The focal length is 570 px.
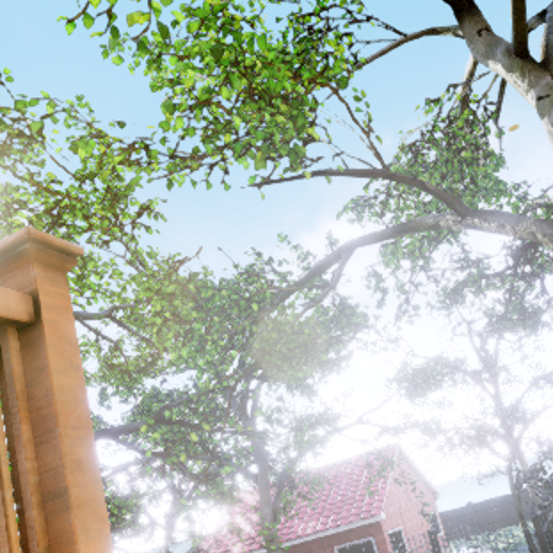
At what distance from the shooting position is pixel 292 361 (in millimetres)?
12328

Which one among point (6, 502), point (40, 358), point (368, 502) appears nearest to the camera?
point (6, 502)

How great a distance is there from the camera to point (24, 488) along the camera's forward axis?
116cm

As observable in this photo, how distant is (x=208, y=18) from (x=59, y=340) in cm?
412

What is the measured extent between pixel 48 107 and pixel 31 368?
19.0 ft

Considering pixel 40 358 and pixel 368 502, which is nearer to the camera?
pixel 40 358

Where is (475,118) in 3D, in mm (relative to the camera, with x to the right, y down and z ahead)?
(3515, -2682, 10029)

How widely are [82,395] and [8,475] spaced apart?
24 centimetres

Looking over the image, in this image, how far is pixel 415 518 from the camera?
27308 millimetres

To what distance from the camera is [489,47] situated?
7.08 m

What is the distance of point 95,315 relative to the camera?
15.8 m

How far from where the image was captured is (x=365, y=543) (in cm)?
2340

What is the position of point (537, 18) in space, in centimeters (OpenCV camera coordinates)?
(353, -337, 777)

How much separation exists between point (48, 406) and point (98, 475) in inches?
6.9

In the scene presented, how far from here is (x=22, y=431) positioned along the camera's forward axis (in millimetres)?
1203

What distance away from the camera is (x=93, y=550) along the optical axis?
1.15 meters

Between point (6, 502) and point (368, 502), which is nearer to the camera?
point (6, 502)

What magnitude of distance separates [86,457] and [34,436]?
11cm

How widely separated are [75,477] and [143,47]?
5.35m

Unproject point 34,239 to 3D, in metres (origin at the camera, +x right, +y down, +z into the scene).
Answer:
(-0.51, -0.06, 1.39)

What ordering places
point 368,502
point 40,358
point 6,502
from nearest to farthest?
point 6,502, point 40,358, point 368,502

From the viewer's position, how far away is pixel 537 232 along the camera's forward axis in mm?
6093
